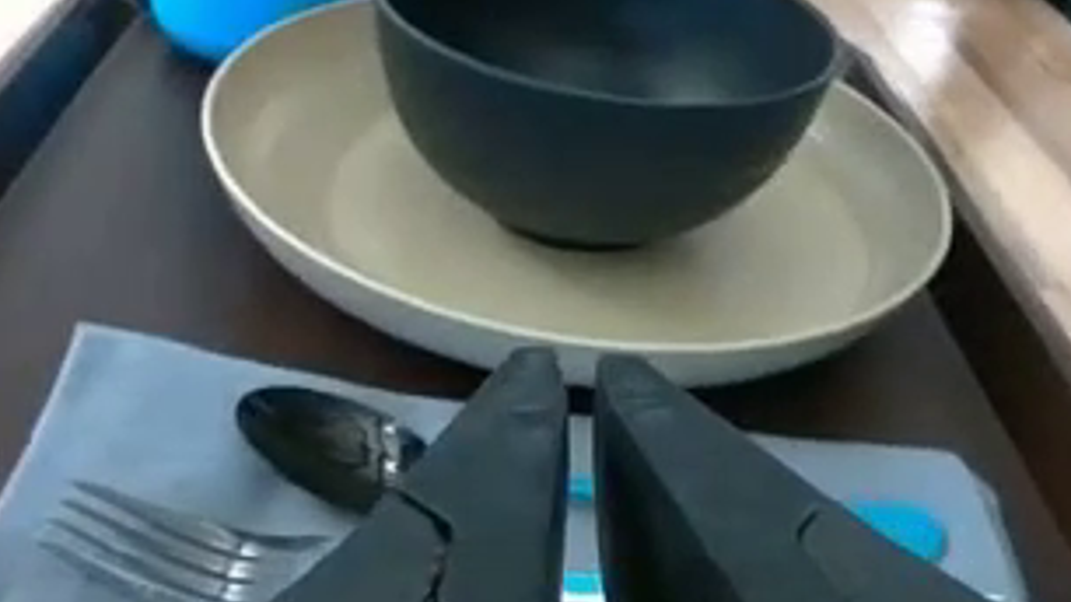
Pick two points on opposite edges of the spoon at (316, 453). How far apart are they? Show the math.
Physical span ≈ 2.4 cm
Opposite edges: (300, 485), (343, 400)
Span in the image = sqrt((343 - 300)^2 + (485 - 400)^2) = 95 px
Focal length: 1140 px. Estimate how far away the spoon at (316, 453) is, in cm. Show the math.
Distance = focal length * physical span / span in the image = 1140 * 2.4 / 95 = 28.8 cm
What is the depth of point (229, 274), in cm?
35.0
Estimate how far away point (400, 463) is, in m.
0.28
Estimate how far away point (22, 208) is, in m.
0.37
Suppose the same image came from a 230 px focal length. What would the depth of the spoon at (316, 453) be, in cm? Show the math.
Distance = focal length * physical span / span in the image = 230 * 2.4 / 95 = 5.8 cm
